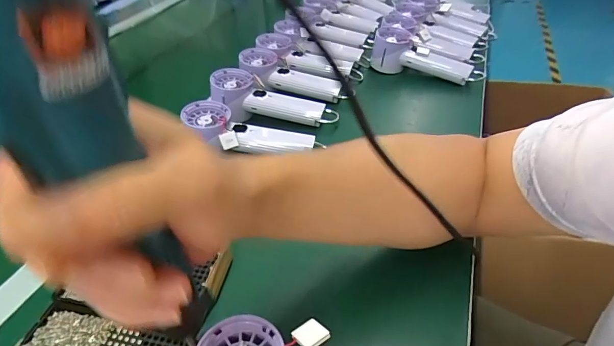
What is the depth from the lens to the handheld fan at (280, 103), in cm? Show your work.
Opposite edges: (212, 73), (334, 123)
True size across the line of sight ≈ 20.1 cm
Size in pixels = √((334 - 212)² + (123 - 73)²) = 132 px
Focal length ≈ 370 px
Distance = focal length × true size / size in pixels = 370 × 20.1 / 132 = 56.3 cm
